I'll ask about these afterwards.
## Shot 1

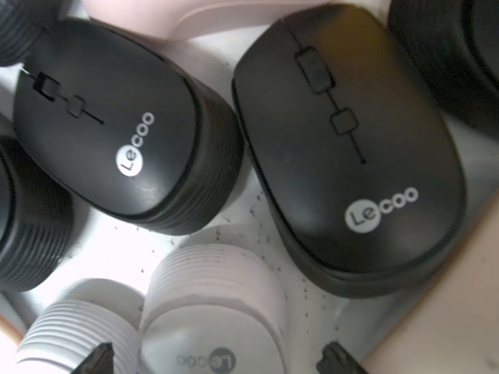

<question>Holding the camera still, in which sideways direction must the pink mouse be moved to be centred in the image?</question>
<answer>right</answer>
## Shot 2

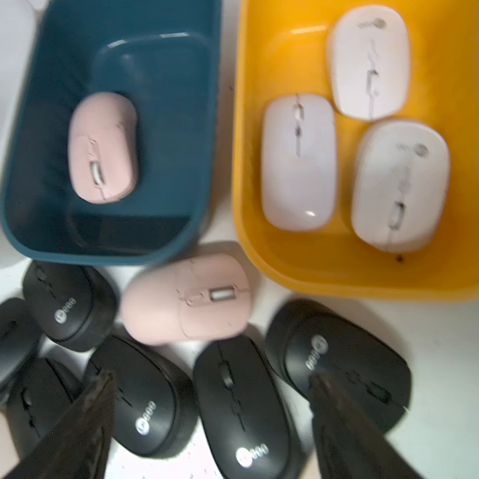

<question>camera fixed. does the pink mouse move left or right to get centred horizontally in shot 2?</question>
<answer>right</answer>
